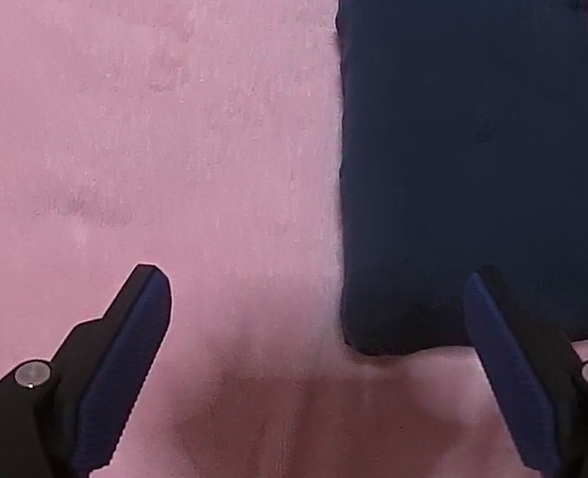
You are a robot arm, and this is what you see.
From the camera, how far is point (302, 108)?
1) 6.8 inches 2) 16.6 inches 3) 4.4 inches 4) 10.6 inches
4
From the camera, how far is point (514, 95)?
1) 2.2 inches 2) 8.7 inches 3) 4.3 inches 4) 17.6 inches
2
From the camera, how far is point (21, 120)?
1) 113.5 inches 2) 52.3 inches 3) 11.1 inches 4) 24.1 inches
3
